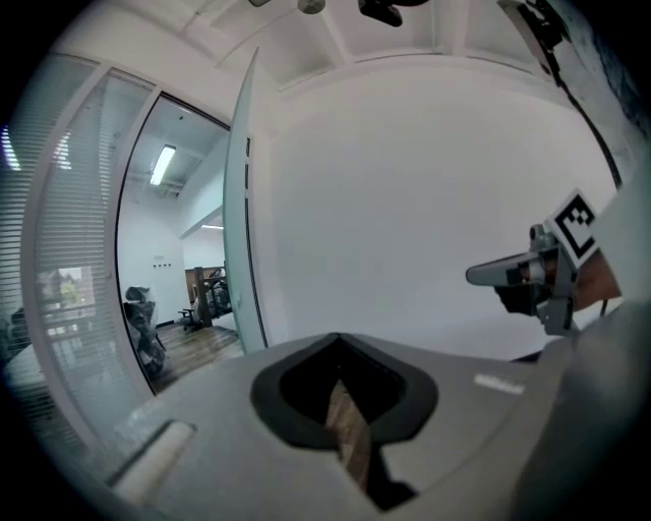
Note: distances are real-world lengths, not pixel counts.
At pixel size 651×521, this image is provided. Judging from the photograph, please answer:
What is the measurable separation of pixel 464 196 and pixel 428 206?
262 mm

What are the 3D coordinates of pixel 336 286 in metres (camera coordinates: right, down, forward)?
(0.040, 0.204, 1.092)

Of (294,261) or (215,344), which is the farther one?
(215,344)

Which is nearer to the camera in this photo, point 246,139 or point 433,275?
point 433,275

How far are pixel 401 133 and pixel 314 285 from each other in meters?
1.318

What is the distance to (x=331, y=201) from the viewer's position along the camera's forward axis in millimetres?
1084

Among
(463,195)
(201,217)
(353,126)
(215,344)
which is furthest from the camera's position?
(201,217)

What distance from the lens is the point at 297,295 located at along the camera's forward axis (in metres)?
1.213

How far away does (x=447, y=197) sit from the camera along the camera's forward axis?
2.646 ft

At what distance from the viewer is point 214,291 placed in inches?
110.27

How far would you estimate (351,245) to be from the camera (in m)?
1.042

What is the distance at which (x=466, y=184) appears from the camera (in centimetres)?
75.0

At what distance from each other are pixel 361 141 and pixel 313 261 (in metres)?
0.986

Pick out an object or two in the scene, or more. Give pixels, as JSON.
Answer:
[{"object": "door", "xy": [239, 235]}]

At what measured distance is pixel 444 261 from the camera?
0.833 m

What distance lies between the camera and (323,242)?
1.114 metres

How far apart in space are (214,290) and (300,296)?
2.829 meters

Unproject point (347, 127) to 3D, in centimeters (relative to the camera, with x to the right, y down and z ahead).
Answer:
(13.5, -105.9, 101.2)
